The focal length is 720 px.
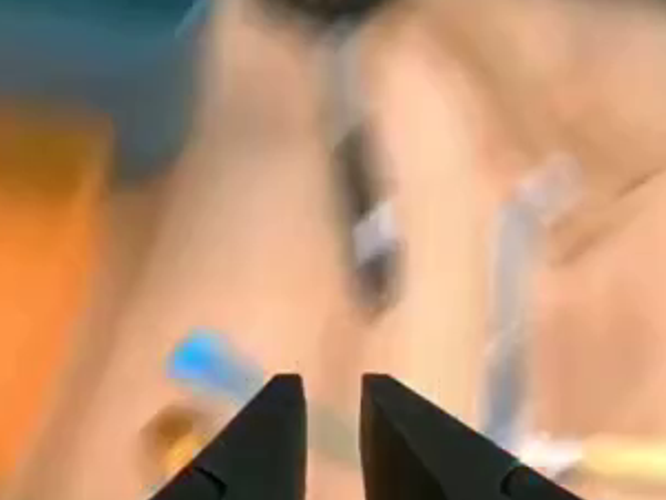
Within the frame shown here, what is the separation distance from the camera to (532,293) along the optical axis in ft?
1.454

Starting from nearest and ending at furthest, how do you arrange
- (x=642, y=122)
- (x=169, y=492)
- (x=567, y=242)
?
(x=169, y=492), (x=567, y=242), (x=642, y=122)

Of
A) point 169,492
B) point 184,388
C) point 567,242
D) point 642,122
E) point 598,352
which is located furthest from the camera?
point 642,122

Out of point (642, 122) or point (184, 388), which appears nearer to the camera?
point (184, 388)

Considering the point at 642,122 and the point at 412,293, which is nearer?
the point at 412,293

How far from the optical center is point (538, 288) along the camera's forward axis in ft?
1.460

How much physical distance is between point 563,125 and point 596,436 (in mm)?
232

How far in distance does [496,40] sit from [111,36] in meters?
0.290

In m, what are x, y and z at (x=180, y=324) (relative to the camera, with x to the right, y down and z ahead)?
(-0.085, 0.041, 0.389)

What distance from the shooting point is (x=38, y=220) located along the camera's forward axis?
1.356ft

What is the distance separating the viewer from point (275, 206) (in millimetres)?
448

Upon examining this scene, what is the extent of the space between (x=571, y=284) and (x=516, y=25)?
24.8cm

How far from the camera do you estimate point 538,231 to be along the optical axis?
473 mm

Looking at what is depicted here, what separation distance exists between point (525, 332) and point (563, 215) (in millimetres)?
99

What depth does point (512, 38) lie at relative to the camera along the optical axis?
58.5 centimetres

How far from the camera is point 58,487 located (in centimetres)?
32.7

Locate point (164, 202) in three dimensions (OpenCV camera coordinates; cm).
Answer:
(-10.4, -2.9, 43.6)

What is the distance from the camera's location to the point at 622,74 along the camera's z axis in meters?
0.583

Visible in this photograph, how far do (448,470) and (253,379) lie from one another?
31.2 cm

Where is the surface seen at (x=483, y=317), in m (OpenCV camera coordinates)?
(0.087, 0.040, 0.426)

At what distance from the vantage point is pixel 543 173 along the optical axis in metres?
0.501

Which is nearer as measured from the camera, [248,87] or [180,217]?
[180,217]

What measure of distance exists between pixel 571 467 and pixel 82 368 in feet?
0.857
